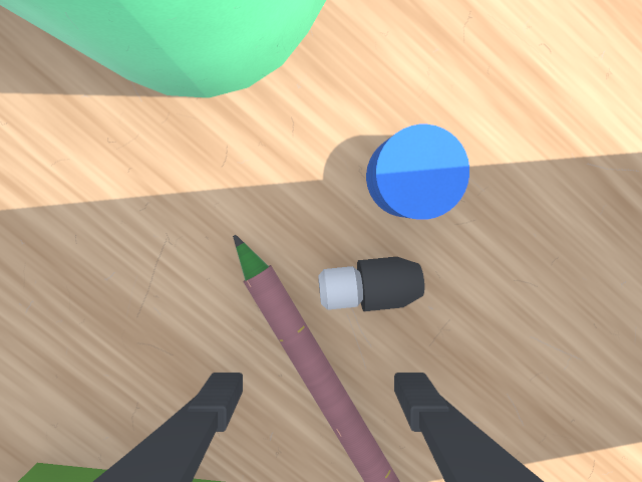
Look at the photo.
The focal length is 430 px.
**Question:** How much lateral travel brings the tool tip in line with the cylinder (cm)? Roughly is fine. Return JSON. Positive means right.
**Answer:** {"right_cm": 3}

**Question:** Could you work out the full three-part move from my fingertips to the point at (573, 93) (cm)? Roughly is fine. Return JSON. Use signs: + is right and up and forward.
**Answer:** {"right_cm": 9, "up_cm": 10, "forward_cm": 1}

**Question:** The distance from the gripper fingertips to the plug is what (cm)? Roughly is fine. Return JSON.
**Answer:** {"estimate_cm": 4}

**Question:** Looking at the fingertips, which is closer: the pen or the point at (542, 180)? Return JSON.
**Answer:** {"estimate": "pen"}

